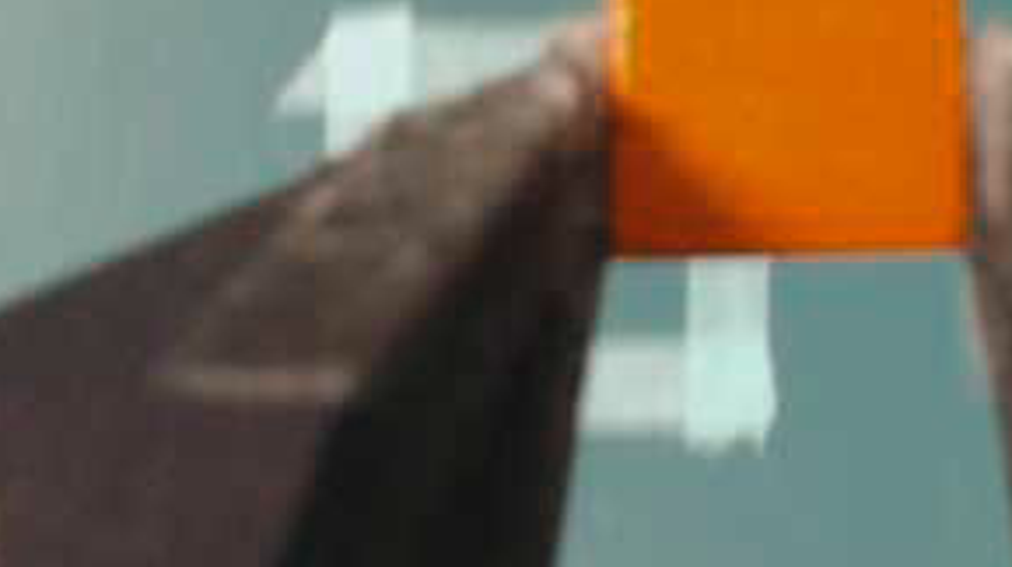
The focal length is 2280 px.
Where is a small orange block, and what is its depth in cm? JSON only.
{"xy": [789, 75], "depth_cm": 15.4}
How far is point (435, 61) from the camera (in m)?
0.335
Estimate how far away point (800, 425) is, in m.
0.333
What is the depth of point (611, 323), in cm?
33.3
